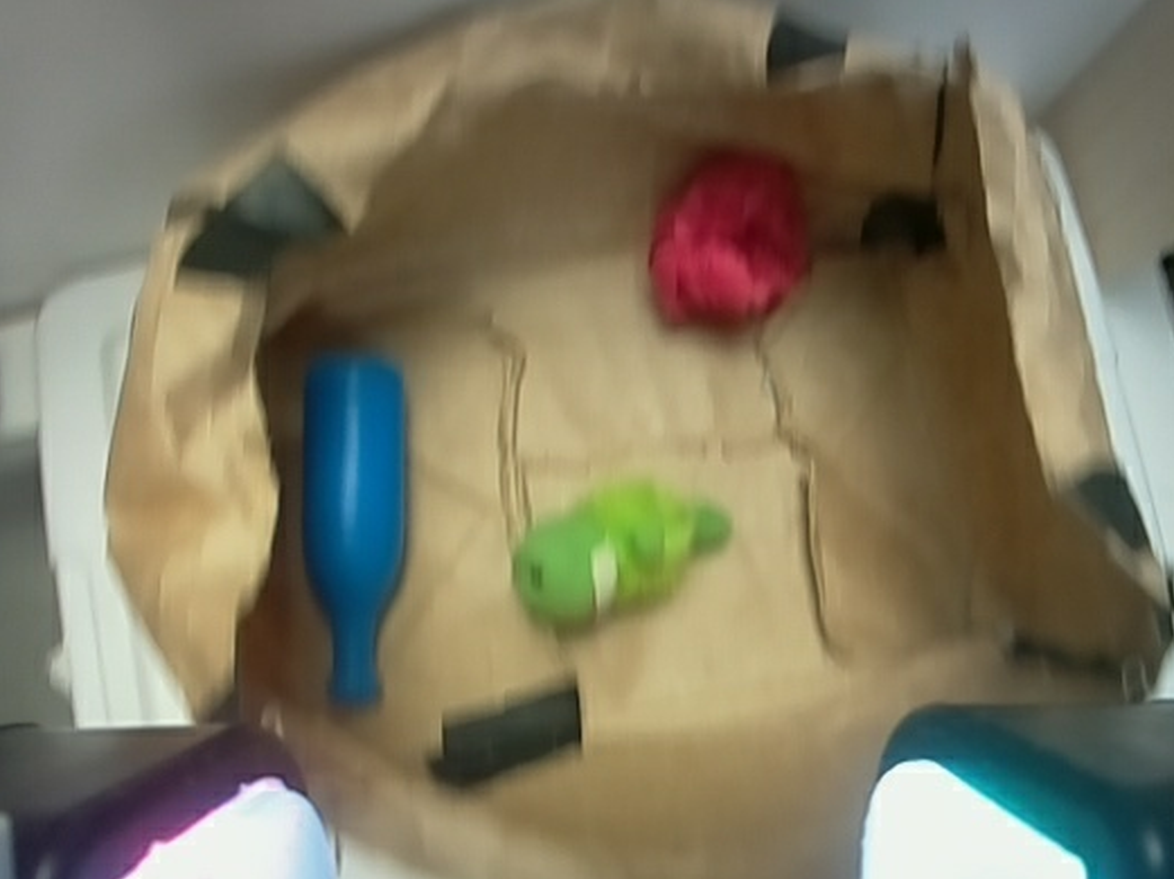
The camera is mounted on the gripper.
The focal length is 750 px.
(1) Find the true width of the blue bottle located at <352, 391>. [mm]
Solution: 33 millimeters.
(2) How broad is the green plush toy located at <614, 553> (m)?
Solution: 0.039 meters.
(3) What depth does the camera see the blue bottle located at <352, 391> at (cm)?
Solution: 24.3 centimeters.
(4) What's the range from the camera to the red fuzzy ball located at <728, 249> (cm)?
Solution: 24.7 centimeters.
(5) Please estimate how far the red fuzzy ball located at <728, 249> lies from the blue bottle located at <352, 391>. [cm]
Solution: 13.4 centimeters.
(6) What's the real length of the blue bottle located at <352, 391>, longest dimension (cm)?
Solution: 11.8 centimeters.
